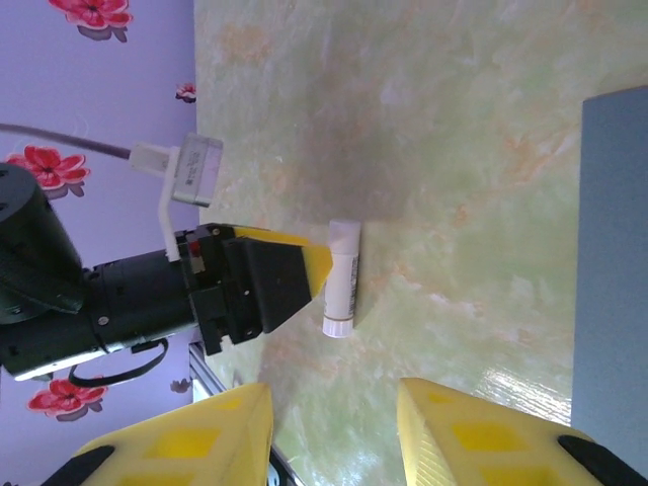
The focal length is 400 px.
Please estimate the fingertips' distance from the white glue stick at <342, 230>. Tell me briefly. -> Estimated at 9.3 in.
